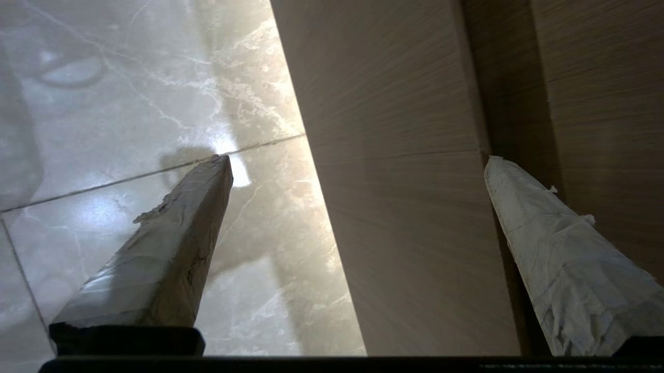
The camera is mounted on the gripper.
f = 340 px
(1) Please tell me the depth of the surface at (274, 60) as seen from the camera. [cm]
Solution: 54.3 centimeters
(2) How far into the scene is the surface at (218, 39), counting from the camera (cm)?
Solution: 51.5 centimeters
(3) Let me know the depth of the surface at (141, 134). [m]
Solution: 0.487 meters
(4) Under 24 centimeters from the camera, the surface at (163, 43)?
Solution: No
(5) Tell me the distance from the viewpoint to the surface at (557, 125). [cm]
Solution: 11.1 centimeters
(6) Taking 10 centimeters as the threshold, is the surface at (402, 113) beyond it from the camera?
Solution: Yes
